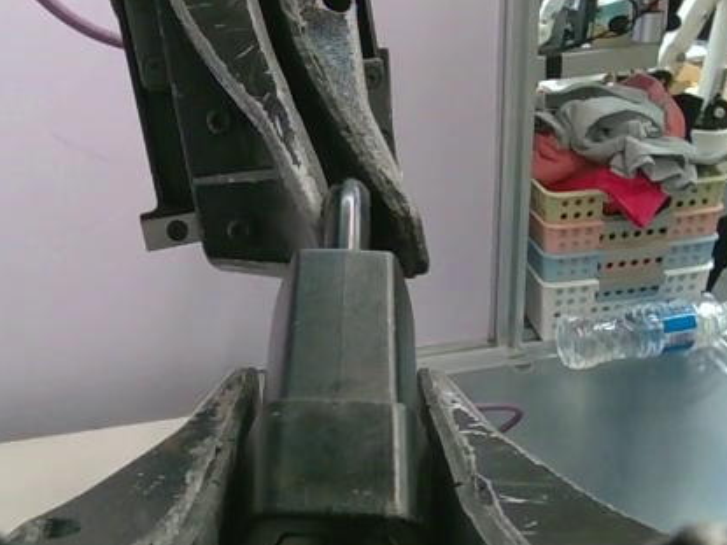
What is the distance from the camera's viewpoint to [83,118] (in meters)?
0.71

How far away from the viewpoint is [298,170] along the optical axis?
5.87 inches

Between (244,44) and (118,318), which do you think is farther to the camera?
(118,318)

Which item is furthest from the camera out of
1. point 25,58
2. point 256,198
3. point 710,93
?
point 710,93

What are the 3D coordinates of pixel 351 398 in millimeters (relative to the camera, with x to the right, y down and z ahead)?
(-2, 15, 91)

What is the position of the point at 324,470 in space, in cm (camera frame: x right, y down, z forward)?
(-0.4, 2.2, 8.4)

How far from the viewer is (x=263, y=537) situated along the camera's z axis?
83 millimetres

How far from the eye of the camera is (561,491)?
0.281 ft

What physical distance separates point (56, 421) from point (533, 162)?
1.998 ft

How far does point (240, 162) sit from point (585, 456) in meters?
0.61

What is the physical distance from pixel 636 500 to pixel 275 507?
0.65 m

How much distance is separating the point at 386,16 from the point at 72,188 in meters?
0.35

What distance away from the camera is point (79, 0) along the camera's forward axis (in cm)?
66.4

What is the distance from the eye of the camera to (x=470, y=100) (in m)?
0.77

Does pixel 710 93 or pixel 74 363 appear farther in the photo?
pixel 710 93

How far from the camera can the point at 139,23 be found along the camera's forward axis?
0.20 m

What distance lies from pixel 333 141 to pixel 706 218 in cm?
76.7

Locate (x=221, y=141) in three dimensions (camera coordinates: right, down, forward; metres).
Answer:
(-0.036, -0.033, 0.189)

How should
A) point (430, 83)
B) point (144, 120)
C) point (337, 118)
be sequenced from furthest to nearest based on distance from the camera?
point (430, 83) → point (144, 120) → point (337, 118)

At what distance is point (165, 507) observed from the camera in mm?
80

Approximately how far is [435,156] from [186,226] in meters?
0.60

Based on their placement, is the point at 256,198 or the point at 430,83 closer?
the point at 256,198

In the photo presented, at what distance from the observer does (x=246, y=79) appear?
16.6cm
